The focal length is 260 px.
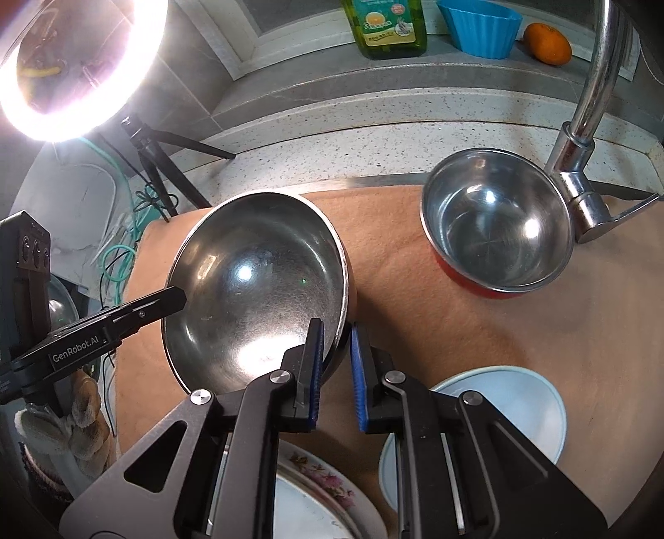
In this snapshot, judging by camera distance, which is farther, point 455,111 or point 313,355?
point 455,111

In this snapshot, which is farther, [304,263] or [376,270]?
[376,270]

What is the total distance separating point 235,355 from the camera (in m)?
0.167

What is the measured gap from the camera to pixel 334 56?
27.8cm

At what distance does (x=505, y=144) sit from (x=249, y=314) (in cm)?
33.8

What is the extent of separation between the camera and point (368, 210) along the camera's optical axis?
0.739ft

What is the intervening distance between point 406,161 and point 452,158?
12.5cm

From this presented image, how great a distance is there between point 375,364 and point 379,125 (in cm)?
31.9

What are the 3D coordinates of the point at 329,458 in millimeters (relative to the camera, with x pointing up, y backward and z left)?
(-154, -158, 3)

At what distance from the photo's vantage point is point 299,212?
0.512 feet

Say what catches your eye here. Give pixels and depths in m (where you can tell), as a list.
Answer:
- large steel bowl (253, 290): 0.180 m
- blue cup (477, 25)
- flowered plate (315, 501)
- pale blue plate (510, 406): 0.106 m
- chrome faucet (581, 137)
- ring light (79, 66)

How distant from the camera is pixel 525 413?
9.8cm

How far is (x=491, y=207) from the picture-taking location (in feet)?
0.538

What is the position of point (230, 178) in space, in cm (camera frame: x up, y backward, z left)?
(13.4, -37.0, 16.3)

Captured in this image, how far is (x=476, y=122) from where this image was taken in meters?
0.264

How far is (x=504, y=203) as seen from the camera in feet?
0.519

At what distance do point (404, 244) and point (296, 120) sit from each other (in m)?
0.243

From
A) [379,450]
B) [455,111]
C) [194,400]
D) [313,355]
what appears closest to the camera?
[194,400]
